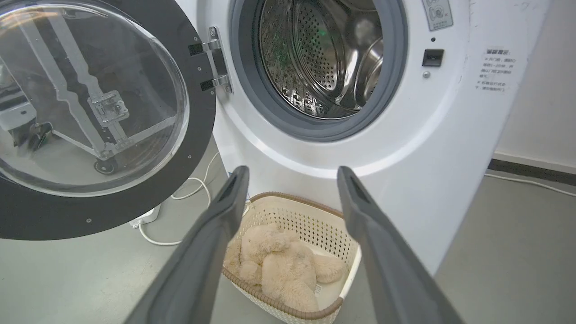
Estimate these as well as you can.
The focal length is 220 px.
Q1. Does this frame include the washing machine door? True or false?
A1. True

Q2. Between the surface at column 326, row 125 and the surface at column 95, row 279, how far is it?
A2. 78.4 cm

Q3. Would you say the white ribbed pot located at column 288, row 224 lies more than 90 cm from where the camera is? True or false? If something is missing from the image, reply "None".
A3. None

Q4. What depth would a depth sensor at the camera report for the steel drum located at column 315, row 54? If something is missing from the image, reply "None".
A4. 70.7 cm

Q5. Give me the range from the camera to the white washing machine located at column 450, row 149. If something is missing from the image, reply "None".
A5. 31.2 cm

